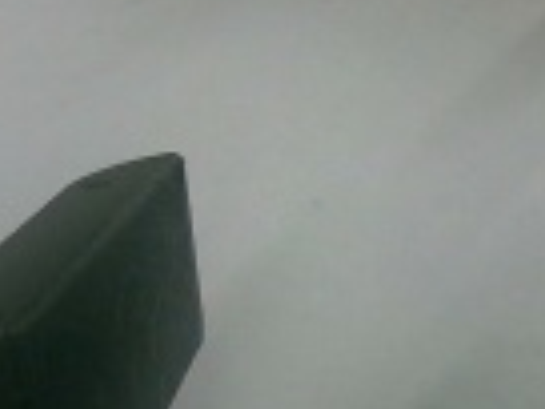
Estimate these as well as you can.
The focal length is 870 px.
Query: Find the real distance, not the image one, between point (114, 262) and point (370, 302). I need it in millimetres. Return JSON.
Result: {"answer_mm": 58}
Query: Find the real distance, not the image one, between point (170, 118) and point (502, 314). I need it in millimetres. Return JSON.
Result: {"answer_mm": 78}
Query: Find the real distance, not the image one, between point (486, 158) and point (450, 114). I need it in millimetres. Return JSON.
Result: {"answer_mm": 13}
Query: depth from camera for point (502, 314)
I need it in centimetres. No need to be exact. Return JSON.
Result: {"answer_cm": 13}
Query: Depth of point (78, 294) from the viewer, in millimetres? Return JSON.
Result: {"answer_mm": 81}
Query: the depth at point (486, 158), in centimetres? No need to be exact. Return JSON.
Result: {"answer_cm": 15}
